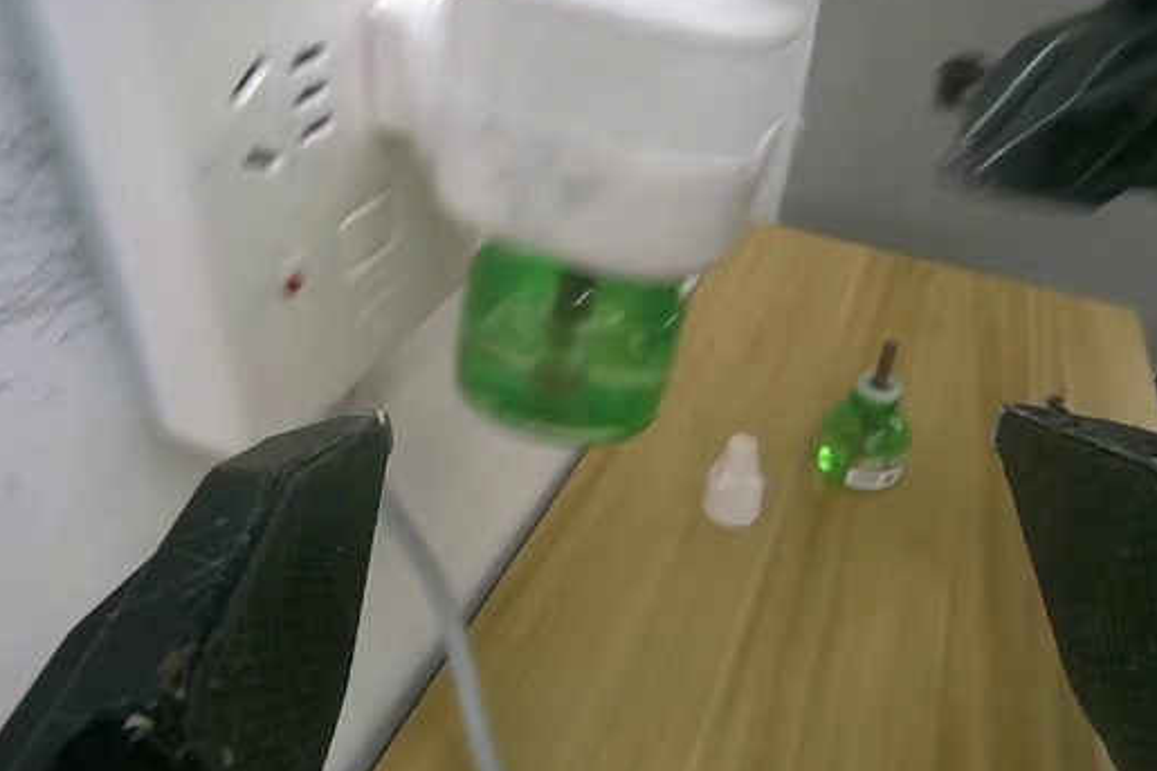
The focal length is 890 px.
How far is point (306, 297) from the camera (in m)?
0.163
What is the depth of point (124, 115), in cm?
12.7
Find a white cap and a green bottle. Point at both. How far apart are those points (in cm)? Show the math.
White cap: pixel (738, 482), depth ≈ 39.7 cm
Green bottle: pixel (861, 452), depth ≈ 42.3 cm
Offset across the image ≈ 6.3 cm
Depth offset = 42.3 − 39.7 = 2.6 cm
Total distance = √(offset across the image² + depth offset²) = √(6.3² + 2.6²) = 6.8 cm
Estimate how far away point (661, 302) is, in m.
0.173
